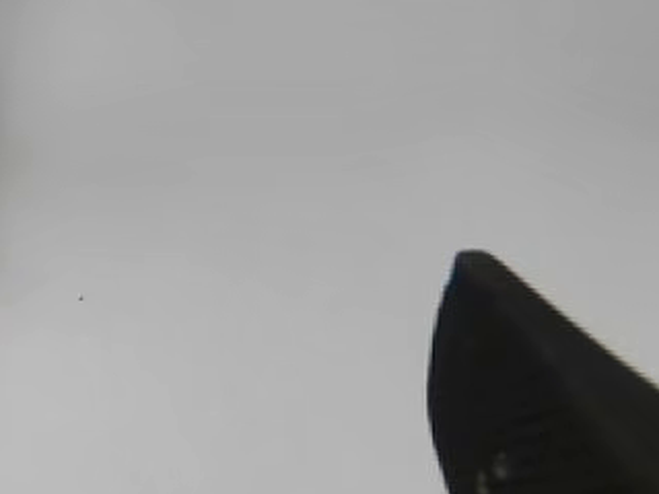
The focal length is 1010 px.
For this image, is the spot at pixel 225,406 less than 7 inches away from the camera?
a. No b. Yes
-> a. No
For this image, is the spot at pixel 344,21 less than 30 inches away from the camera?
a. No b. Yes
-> b. Yes
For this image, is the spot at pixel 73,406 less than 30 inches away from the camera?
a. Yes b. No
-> a. Yes
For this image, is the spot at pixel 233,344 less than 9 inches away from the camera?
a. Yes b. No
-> b. No
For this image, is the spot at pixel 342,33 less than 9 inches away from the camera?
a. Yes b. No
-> b. No
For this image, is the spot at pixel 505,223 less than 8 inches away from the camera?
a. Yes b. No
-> b. No
